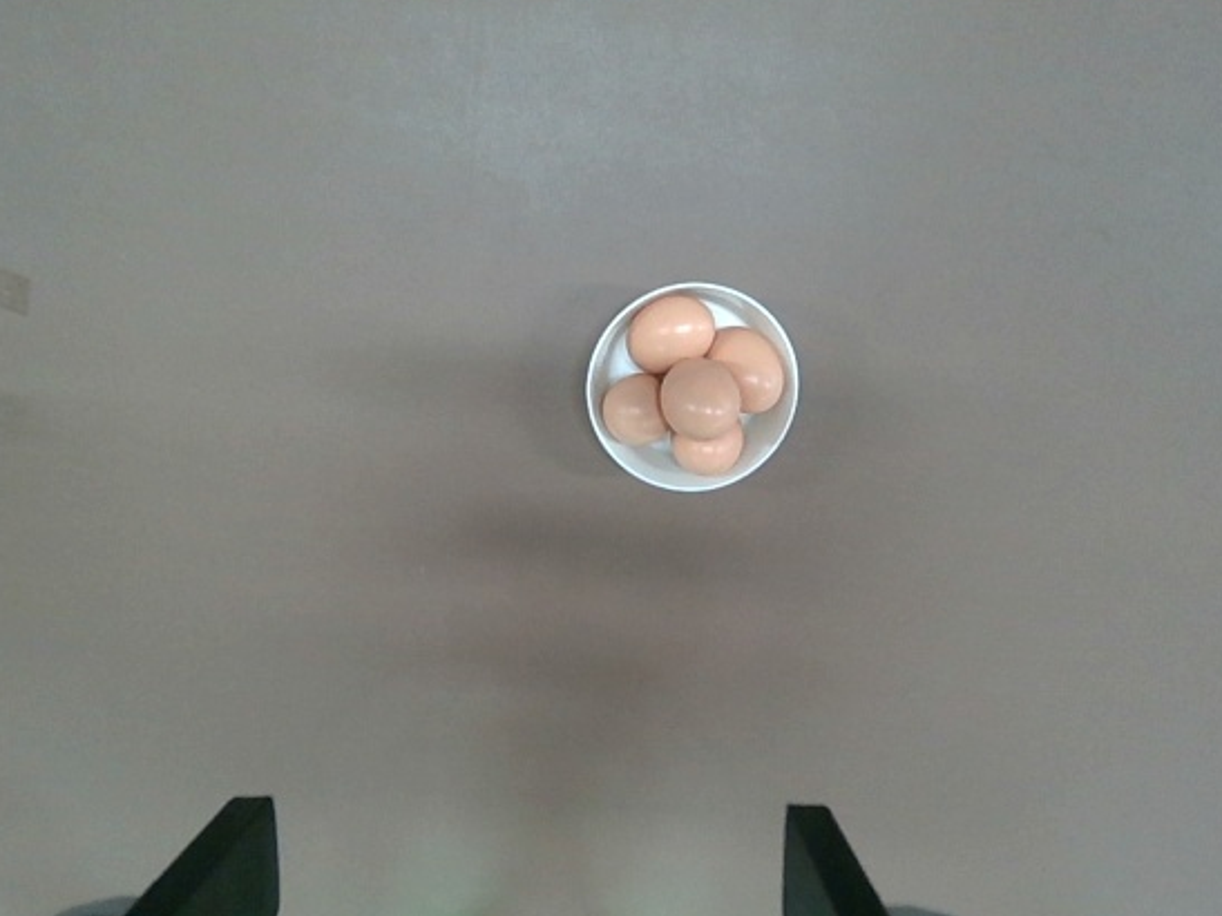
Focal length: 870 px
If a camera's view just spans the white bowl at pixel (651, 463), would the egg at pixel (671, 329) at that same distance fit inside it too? yes
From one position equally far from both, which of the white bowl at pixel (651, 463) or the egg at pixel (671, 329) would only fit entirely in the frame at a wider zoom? the white bowl
